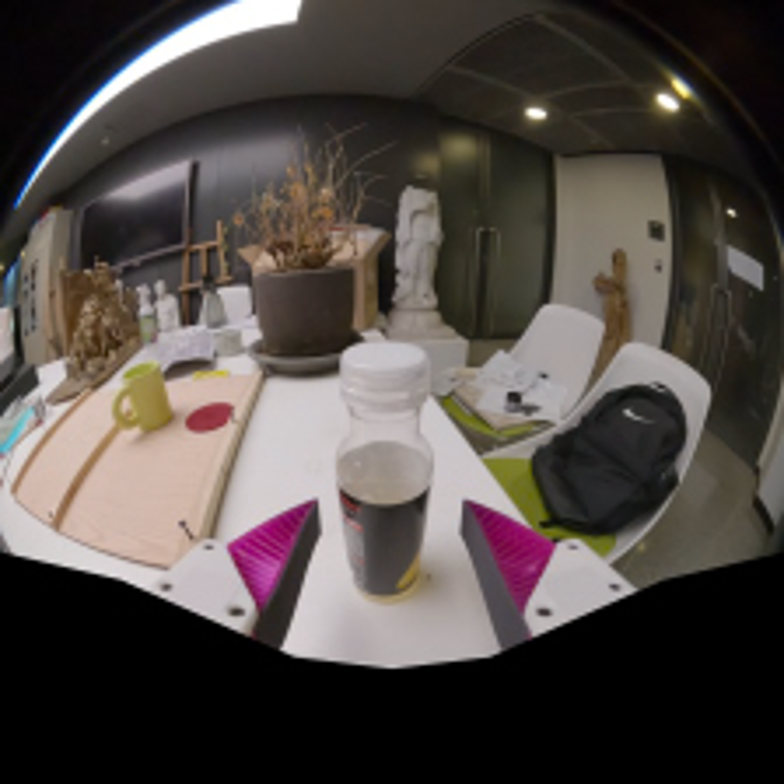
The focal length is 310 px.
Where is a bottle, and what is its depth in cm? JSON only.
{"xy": [386, 463], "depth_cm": 14.1}
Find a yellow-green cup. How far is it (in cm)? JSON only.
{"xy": [141, 386], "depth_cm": 34.9}
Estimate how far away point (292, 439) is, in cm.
39.5
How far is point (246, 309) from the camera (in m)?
1.809
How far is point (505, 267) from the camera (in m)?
3.264
